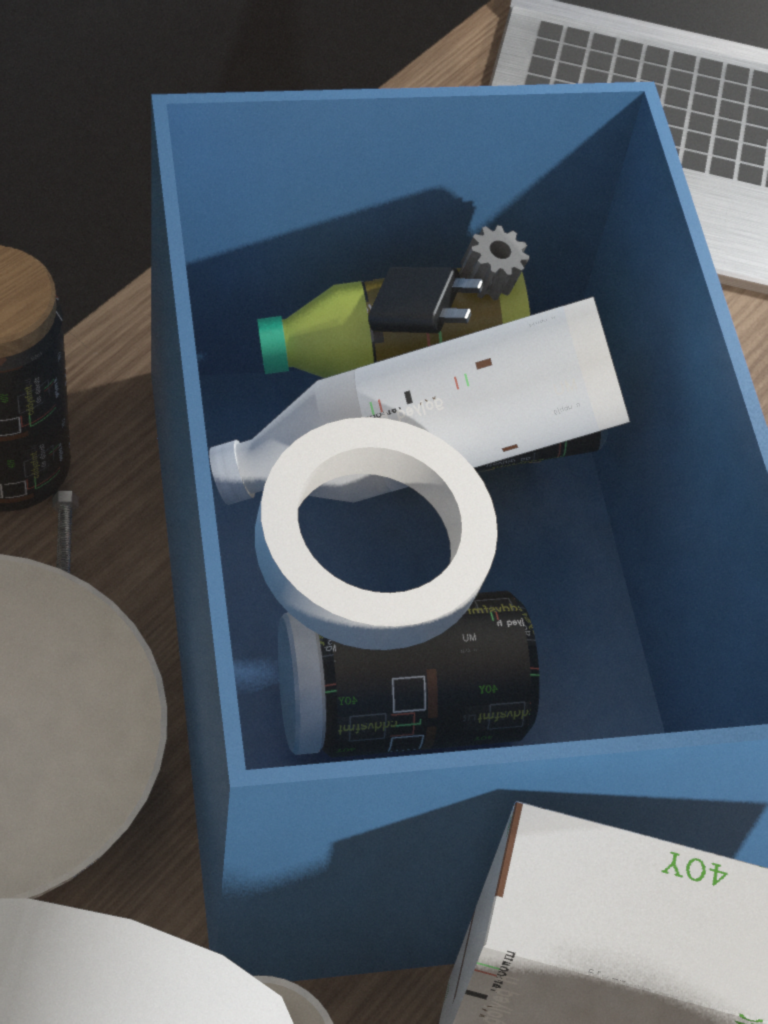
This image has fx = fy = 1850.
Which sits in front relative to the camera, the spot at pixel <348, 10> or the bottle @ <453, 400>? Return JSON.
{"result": "bottle @ <453, 400>"}
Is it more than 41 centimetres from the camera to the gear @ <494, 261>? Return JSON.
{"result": true}
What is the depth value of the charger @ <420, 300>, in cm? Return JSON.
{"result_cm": 95.7}
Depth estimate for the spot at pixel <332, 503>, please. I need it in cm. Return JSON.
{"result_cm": 105.6}
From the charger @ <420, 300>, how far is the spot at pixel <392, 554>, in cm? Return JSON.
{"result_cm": 15.7}
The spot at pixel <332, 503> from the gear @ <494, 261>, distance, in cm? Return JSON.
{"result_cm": 17.9}
